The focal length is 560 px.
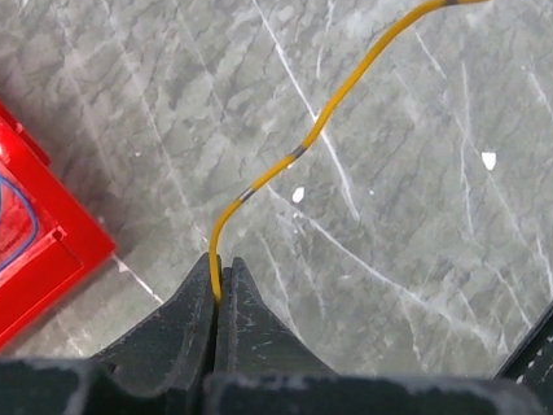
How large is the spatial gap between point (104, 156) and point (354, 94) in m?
0.13

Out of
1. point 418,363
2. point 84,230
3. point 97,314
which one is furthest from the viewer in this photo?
point 418,363

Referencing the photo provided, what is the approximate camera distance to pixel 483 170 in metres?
0.30

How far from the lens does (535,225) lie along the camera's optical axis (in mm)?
302

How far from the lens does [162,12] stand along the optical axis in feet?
0.94

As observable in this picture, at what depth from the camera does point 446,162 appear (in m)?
0.30

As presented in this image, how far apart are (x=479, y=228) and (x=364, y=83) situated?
97 millimetres

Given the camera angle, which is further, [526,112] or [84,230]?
[526,112]

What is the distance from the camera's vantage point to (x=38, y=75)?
10.64 inches

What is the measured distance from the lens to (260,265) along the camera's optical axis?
0.27 m

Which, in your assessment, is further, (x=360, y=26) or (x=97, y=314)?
(x=360, y=26)

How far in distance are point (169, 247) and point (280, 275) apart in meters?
0.06

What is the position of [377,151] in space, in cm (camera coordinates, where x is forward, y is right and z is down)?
(29.4, 5.2, -2.9)

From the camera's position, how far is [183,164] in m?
0.28

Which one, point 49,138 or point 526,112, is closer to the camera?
point 49,138

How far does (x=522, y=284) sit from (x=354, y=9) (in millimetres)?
171

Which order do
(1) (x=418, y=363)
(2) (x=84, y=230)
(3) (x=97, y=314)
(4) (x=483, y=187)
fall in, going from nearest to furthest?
(2) (x=84, y=230) → (3) (x=97, y=314) → (1) (x=418, y=363) → (4) (x=483, y=187)

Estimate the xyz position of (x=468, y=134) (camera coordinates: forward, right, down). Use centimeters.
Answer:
(30.5, 10.3, -3.9)

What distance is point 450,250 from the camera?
0.29 m

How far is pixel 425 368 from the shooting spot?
0.915 ft

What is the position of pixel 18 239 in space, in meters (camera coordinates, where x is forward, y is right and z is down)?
(0.252, -0.119, 0.015)

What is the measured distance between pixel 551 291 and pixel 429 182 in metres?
0.09

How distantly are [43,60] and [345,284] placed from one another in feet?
0.61
